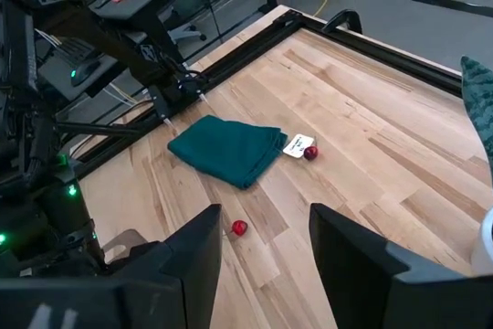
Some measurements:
Along the gripper's pointing direction, would the white tag located at x=302, y=141 lie beyond a 18 centimetres advance?
=> yes
Compute the lateral displacement of the white tag located at x=302, y=141 from the center of the fingertips.
=> It comes to 9.3 centimetres right.
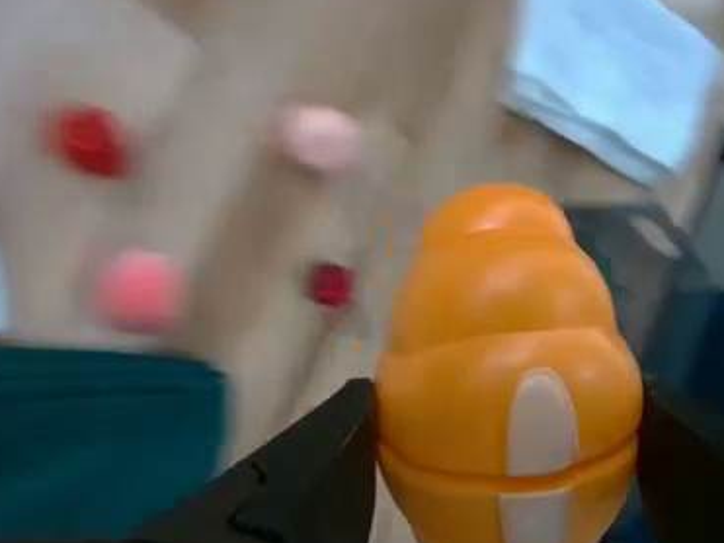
Along the gripper's pointing direction, would the dark green cloth located at x=40, y=442 lie beyond a 20 centimetres advance?
=> no
Compute the lateral displacement of the dark green cloth located at x=40, y=442 from the center of the fingertips.
=> It comes to 16.7 centimetres left.
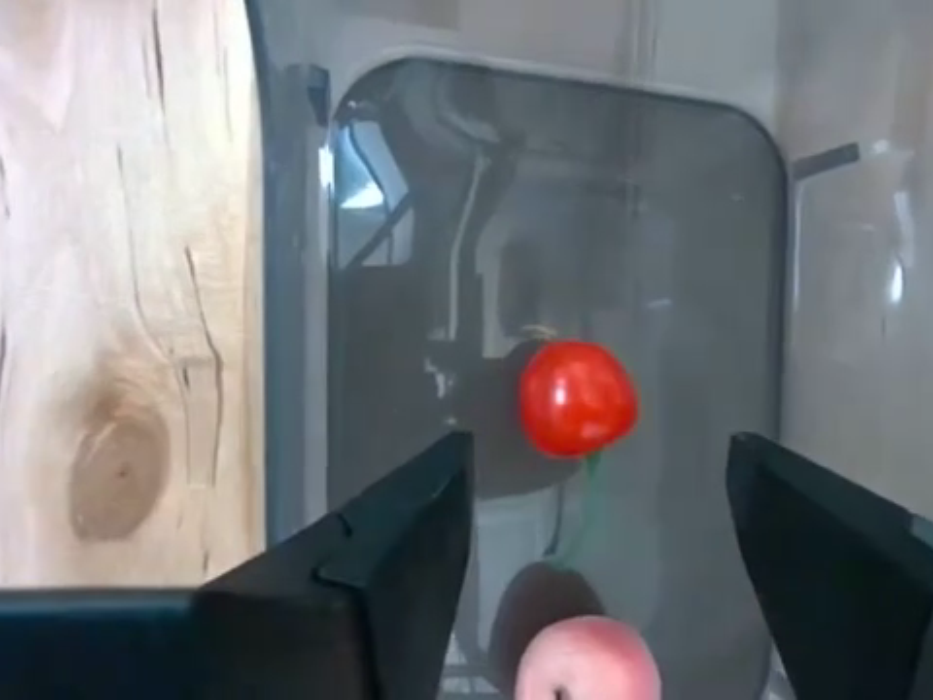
Along the gripper's pointing direction, would the red cherry tomato located at x=580, y=397 lie beyond a 4 centimetres advance?
=> no
Compute the lateral displacement of the red cherry tomato located at x=580, y=397 from the center of the fingertips.
=> It comes to 0.5 centimetres left.
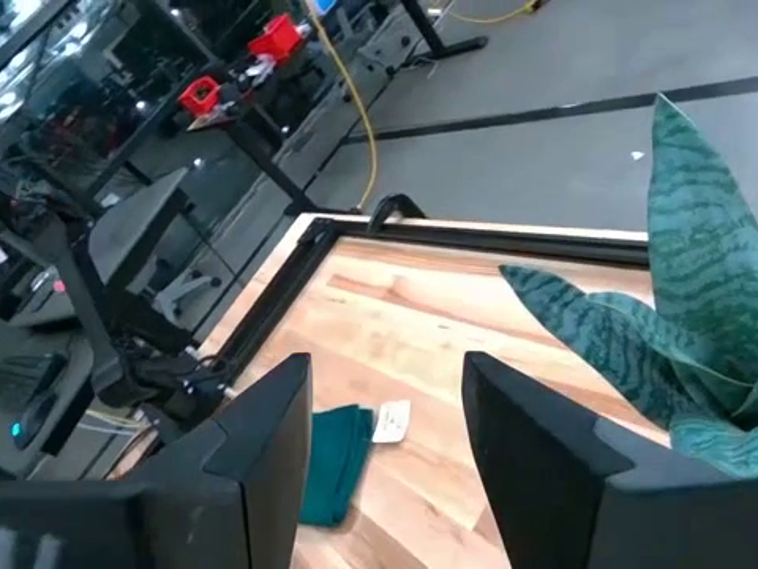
Along the gripper's pointing direction, would the potted plant located at x=744, y=356 lie beyond a 5.4 centimetres advance?
=> yes
Compute the lateral displacement of the potted plant located at x=744, y=356 from the center of the fingertips.
=> It comes to 18.1 centimetres right.
